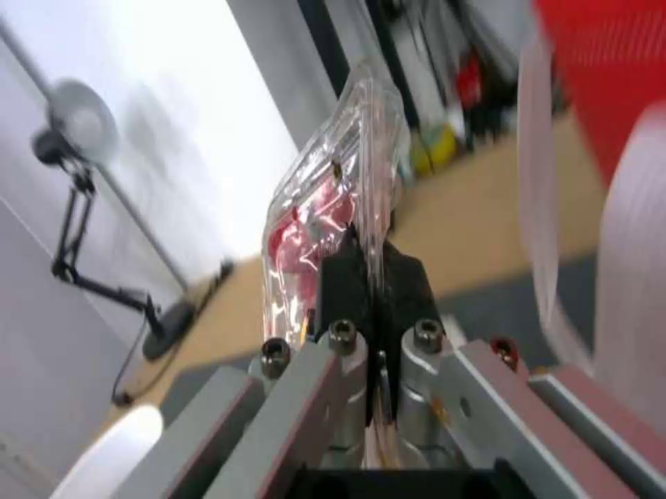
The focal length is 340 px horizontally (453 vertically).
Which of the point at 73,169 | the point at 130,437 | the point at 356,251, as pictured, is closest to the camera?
the point at 356,251

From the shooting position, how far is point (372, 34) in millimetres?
1202

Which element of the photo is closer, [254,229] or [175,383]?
[175,383]

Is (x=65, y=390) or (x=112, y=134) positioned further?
(x=65, y=390)

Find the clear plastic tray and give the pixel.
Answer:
(326, 208)

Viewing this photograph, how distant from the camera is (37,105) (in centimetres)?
81.8

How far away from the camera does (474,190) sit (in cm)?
54.5

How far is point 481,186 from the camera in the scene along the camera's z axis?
540 millimetres

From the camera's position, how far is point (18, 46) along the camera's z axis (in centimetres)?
76.3

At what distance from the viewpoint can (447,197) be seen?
1.896ft

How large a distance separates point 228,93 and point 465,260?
53.2 centimetres

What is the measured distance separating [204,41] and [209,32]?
0.84 inches

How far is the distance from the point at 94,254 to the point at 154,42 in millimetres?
587

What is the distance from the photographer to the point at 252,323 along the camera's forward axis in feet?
2.235

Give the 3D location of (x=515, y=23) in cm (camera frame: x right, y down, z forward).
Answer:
(137.6, -129.0, 255.4)

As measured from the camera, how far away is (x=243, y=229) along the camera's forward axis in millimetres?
889

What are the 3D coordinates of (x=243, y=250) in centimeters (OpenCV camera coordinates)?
(-24.9, 0.3, 92.5)

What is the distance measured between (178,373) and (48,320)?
26.77 inches
